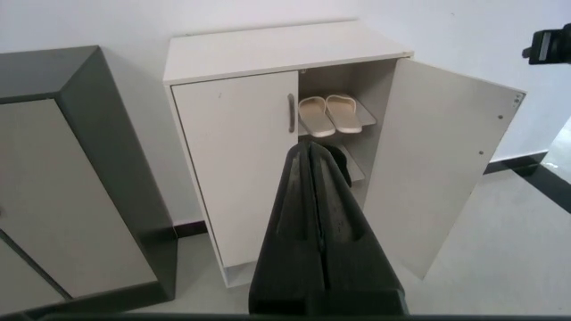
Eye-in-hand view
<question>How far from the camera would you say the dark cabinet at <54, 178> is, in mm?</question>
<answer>Around 596 mm.</answer>
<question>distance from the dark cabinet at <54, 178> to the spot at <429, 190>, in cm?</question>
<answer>Around 80.2 cm.</answer>
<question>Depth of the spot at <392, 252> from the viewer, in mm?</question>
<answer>Around 865 mm.</answer>
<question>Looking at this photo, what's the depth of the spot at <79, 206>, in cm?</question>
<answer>Around 65.2 cm.</answer>
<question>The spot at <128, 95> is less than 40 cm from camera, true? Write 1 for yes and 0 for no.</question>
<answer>0</answer>
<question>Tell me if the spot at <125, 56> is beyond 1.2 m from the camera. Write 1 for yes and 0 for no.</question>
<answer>0</answer>
